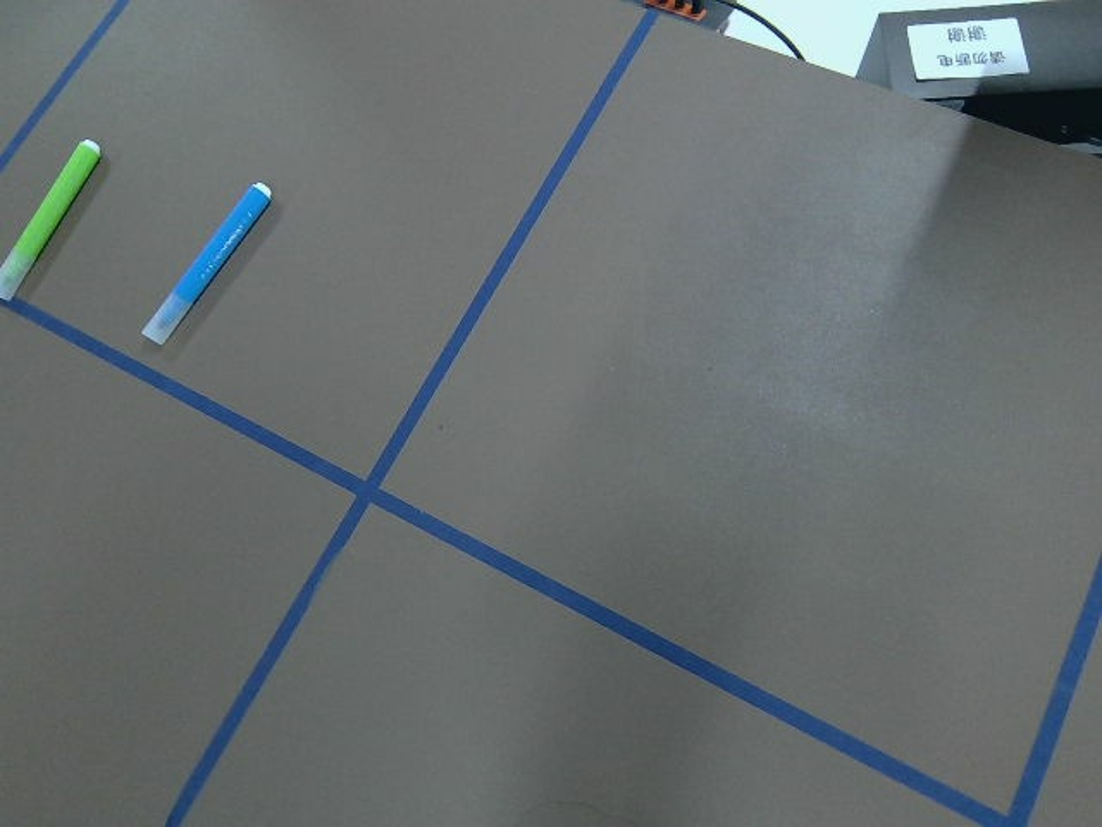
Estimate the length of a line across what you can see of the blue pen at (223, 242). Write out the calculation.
Real size ≈ 13.2 cm
Edges: (151, 338), (266, 186)
Size in the image = √((266 − 151)² + (338 − 186)²) = 191 px
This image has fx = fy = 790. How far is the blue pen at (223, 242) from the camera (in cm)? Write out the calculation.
Distance from the camera = focal length × real size ÷ size in the image = 790 × 13.2 ÷ 191 = 54.6 cm
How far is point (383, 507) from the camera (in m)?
0.49
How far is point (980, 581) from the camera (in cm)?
44.6
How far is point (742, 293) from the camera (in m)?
0.51
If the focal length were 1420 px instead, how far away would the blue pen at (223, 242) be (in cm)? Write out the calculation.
Distance from the camera = focal length × real size ÷ size in the image = 1420 × 13.2 ÷ 191 = 98.1 cm
